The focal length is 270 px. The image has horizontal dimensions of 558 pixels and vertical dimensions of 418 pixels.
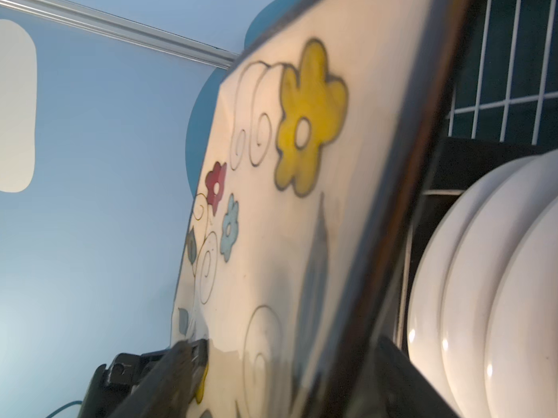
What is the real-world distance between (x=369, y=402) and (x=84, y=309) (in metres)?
0.696

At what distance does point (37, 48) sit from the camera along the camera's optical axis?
1.757ft

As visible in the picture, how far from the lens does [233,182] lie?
15.3 centimetres

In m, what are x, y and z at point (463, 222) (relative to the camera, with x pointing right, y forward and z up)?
(0.113, 0.167, -0.007)

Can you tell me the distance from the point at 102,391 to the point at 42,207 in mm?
580

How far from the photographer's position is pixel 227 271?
13.9cm

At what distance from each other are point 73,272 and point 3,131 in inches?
12.11

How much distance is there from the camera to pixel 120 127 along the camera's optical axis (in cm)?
62.8

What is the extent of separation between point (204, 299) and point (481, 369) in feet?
0.528

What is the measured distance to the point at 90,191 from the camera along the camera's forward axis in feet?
2.021

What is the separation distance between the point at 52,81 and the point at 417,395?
0.768 meters

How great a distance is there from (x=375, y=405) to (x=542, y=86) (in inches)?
11.93

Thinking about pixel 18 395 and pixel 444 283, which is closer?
pixel 444 283

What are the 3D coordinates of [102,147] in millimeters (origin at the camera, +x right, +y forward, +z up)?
(-410, 617, 136)

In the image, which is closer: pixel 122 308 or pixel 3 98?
pixel 3 98

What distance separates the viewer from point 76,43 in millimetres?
564

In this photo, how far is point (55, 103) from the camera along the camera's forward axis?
22.17 inches

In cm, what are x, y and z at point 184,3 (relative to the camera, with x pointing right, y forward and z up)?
(-18.7, 51.1, 37.8)

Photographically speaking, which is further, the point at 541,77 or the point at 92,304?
the point at 92,304

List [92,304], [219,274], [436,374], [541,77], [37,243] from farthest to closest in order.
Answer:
[92,304] → [37,243] → [541,77] → [436,374] → [219,274]

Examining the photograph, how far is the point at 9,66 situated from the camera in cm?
51.9

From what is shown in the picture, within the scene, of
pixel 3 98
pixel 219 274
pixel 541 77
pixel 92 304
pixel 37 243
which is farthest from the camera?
pixel 92 304

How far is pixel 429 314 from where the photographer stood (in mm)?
172
